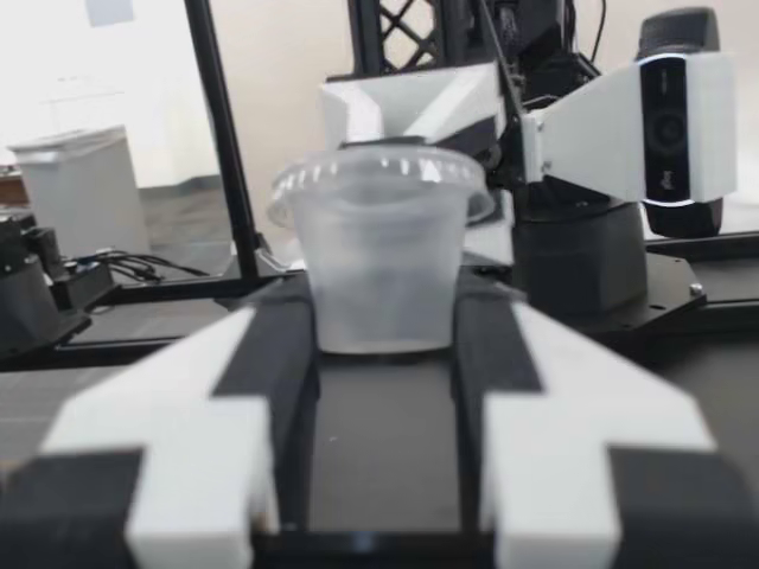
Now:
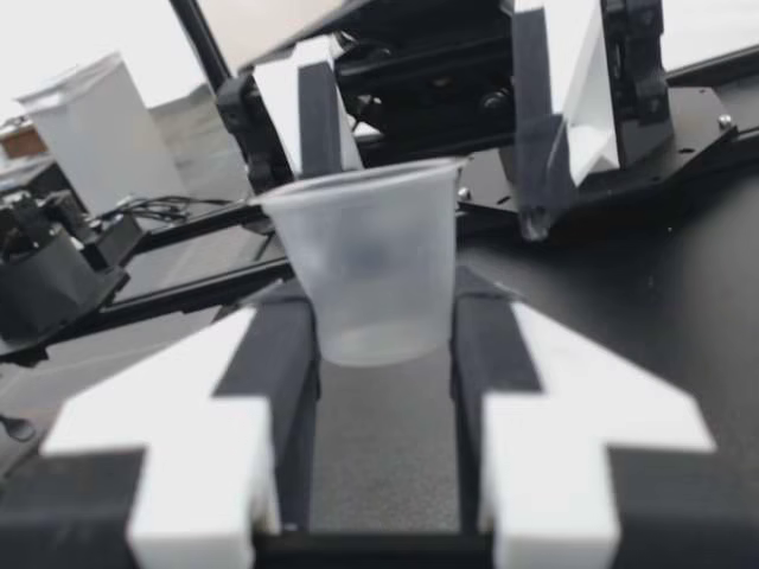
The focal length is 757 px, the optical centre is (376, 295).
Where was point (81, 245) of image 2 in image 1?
[50, 282]
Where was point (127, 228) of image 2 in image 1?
[100, 276]
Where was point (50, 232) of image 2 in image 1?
[25, 260]
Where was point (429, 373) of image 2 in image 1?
[380, 464]
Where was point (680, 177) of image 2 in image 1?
[649, 329]
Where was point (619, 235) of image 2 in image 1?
hidden
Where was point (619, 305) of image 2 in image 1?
hidden
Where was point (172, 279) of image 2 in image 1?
[134, 334]
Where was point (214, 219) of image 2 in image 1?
[188, 287]
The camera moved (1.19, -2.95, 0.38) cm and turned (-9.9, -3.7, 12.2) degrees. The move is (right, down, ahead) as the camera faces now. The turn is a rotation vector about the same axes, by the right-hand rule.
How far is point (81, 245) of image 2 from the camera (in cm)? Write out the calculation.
Match in image 1: (50, 282)
Lens distortion: small
With the camera's turn undone = (50, 282) rotated by (9.9, 3.7, -12.2) degrees = (94, 216)
Parallax in y = 216 - 245 = -29 px
Pixels from centre = 216 - 295 = -79 px
Depth = (focal length * move down - pixels from centre * move ahead) / parallax = (757 * (-2.95) - (-79) * 0.38) / (-29) = (-2233.15 - (-30.02)) / (-29) = -2203.13 / (-29) = 76.0 cm
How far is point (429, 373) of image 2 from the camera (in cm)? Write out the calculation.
Match in image 1: (380, 464)
Lens distortion: small
With the camera's turn undone = (380, 464) rotated by (9.9, 3.7, -12.2) degrees = (449, 322)
Parallax in y = 322 - 373 = -51 px
Pixels from centre = 322 - 295 = 27 px
Depth = (focal length * move down - pixels from centre * move ahead) / parallax = (757 * (-2.95) - 27 * 0.38) / (-51) = (-2233.15 - 10.26) / (-51) = -2243.41 / (-51) = 44.0 cm
